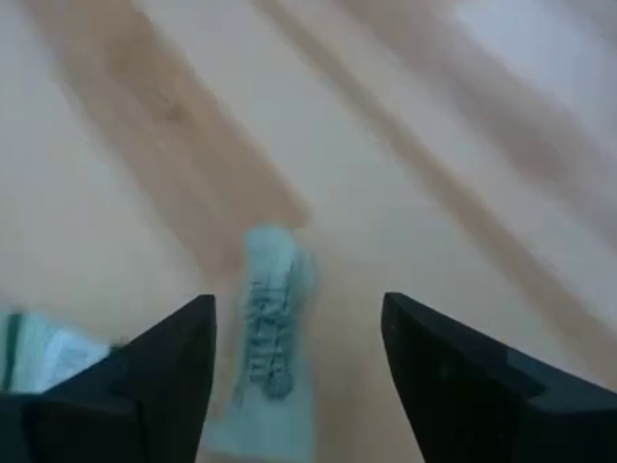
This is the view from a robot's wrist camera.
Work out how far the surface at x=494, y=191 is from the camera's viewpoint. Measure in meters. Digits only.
0.137
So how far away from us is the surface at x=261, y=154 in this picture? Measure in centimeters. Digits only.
14.0
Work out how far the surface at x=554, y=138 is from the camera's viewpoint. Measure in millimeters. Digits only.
144
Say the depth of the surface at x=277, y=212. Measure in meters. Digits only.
0.133
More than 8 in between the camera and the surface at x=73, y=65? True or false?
false
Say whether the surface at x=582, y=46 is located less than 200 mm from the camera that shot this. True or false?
true
